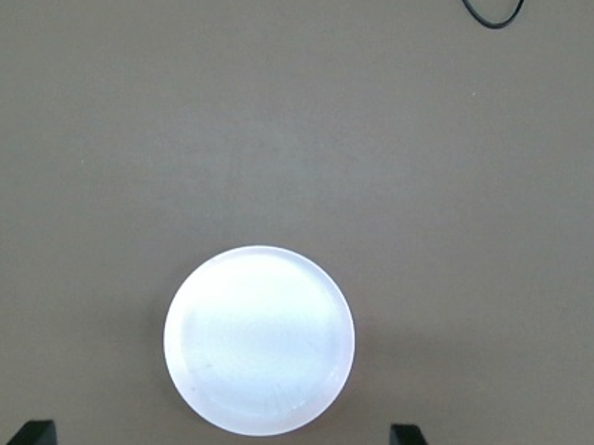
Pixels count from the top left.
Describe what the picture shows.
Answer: A round white plate-like object sits on a plain grey-brown surface, with dark gripper tips at the bottom corners and a loop of dark cable at the top right.
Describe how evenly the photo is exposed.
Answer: Dim overall, with one overly bright area
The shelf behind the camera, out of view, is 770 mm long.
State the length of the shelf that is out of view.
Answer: 770 mm
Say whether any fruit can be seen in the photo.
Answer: No
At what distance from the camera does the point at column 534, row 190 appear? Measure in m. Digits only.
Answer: 0.572
